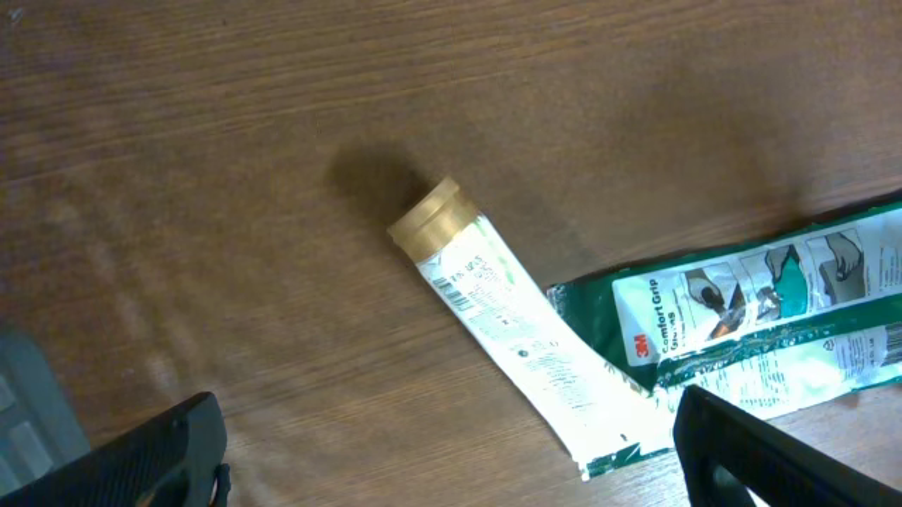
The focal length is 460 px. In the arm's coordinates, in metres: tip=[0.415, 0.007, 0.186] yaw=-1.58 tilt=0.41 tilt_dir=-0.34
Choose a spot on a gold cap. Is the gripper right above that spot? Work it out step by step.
Gold cap: pixel (443, 213)
Spot straight below the gripper: (407, 285)
Gap right in the image ≈ 0.016 m
Gap up in the image ≈ 0.045 m
Image right, in the arm's axes = (cos(yaw), sin(yaw)) = (cos(-1.58), sin(-1.58)) = (-0.009, -1.000)
Image up, in the arm's axes = (-sin(yaw), cos(yaw)) = (1.000, -0.009)
Move = gap right · image right + gap up · image up = 0.016 · (-0.009, -1.000) + 0.045 · (1.000, -0.009) = (0.045, -0.016) m
New position = tip + move = (0.415, 0.007) + (0.045, -0.016) = (0.460, -0.009) m
Length of the move = √(0.045² + (-0.016)²) = 0.048 m
Lined up (within 0.02 m)? 0.048 ≥ 0.02, so no
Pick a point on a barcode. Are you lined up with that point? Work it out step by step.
Barcode: pixel (458, 302)
Spot straight below the gripper: (407, 285)
Gap right in the image ≈ 0.026 m
Gap up in the image ≈ -0.004 m
Image right, in the arm's axes = (cos(yaw), sin(yaw)) = (cos(-1.58), sin(-1.58)) = (-0.009, -1.000)
Image up, in the arm's axes = (-sin(yaw), cos(yaw)) = (1.000, -0.009)
Move = gap right · image right + gap up · image up = 0.026 · (-0.009, -1.000) + (-0.004) · (1.000, -0.009) = (-0.004, -0.026) m
New position = tip + move = (0.415, 0.007) + (-0.004, -0.026) = (0.411, -0.019) m
Length of the move = √((-0.004)² + (-0.026)²) = 0.026 m
Lined up (within 0.02 m)? 0.026 ≥ 0.02, so no
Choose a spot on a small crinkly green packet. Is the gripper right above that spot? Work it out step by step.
Small crinkly green packet: pixel (763, 321)
Spot straight below the gripper: (407, 285)
Gap right in the image ≈ 0.245 m
Gap up in the image ≈ -0.026 m
Image right, in the arm's axes = (cos(yaw), sin(yaw)) = (cos(-1.58), sin(-1.58)) = (-0.009, -1.000)
Image up, in the arm's axes = (-sin(yaw), cos(yaw)) = (1.000, -0.009)
Move = gap right · image right + gap up · image up = 0.245 · (-0.009, -1.000) + (-0.026) · (1.000, -0.009) = (-0.028, -0.245) m
New position = tip + move = (0.415, 0.007) + (-0.028, -0.245) = (0.387, -0.238) m
Length of the move = √((-0.028)² + (-0.245)²) = 0.247 m
Lined up (within 0.02 m)? 0.247 ≥ 0.02, so no
